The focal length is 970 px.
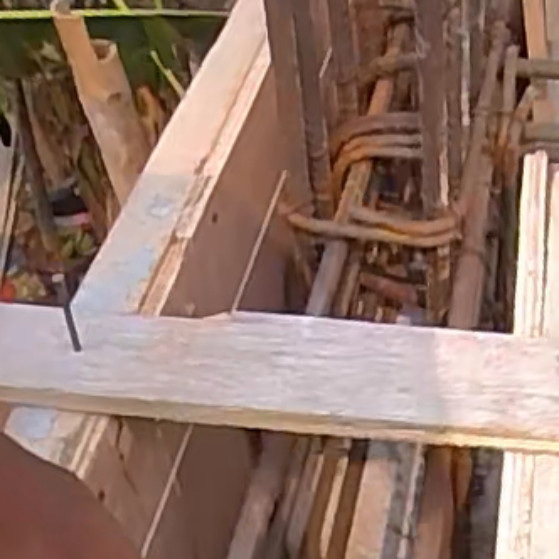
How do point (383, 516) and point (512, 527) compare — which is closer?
point (512, 527)

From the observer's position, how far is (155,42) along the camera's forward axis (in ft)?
5.98

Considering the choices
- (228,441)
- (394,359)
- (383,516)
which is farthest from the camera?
(383,516)

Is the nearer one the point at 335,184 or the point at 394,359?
the point at 394,359

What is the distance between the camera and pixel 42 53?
171.2cm

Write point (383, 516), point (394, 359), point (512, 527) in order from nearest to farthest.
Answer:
1. point (512, 527)
2. point (394, 359)
3. point (383, 516)

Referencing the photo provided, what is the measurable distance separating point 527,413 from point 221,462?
194mm

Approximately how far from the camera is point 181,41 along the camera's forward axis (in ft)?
5.97

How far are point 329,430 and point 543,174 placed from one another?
18.5cm

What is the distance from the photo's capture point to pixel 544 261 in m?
0.45

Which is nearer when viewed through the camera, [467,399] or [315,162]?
[467,399]

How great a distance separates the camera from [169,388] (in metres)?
0.41

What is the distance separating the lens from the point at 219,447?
1.680 ft

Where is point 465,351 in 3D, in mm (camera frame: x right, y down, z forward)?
(78, 30, 402)

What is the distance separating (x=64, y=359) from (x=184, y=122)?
19.2 centimetres

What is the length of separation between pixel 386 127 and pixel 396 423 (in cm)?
27.0

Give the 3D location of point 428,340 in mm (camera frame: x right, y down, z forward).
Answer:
(63, 26, 408)

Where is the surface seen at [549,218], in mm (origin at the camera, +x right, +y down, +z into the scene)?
(133, -30, 467)

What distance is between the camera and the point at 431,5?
0.43 meters

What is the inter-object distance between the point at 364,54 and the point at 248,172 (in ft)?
0.64

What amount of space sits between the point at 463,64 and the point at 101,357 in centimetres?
25.4

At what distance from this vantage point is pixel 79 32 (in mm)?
1334

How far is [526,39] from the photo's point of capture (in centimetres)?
64.6
